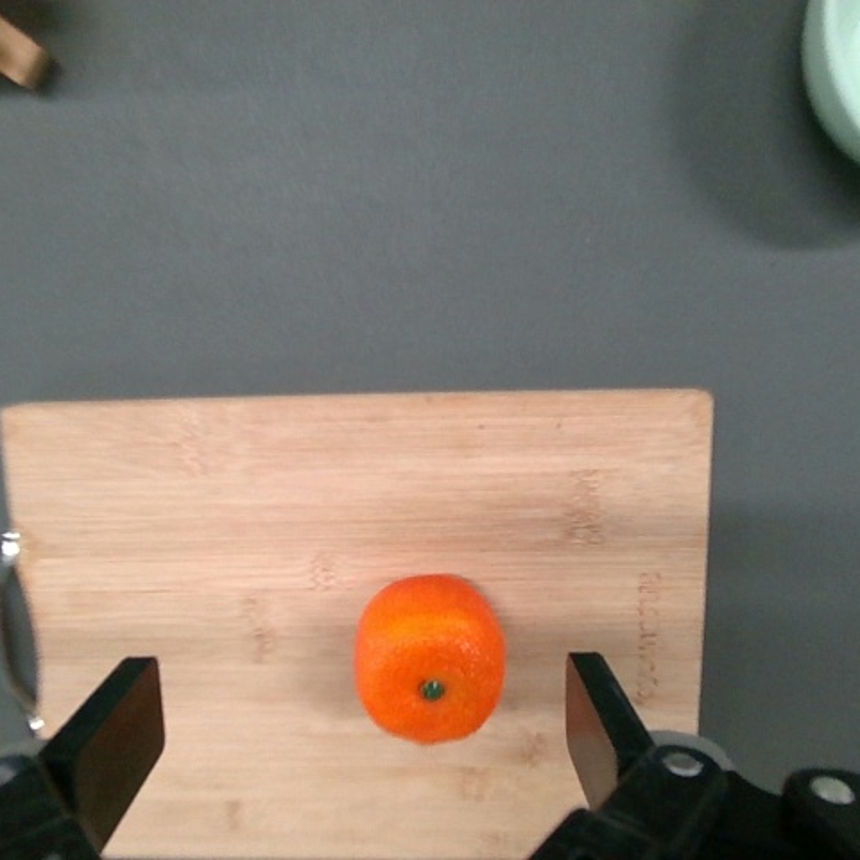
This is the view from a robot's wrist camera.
L/R offset to the wooden cutting board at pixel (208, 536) from the tips? Report lengths in mm. 87 left
Give me the fingertip distance to the orange. Report lengths in mm. Leave out the unit. 121
Tell me the along-axis distance from the gripper's tips to the wooden cutting board. Report lengths in mm. Leave out the unit. 169
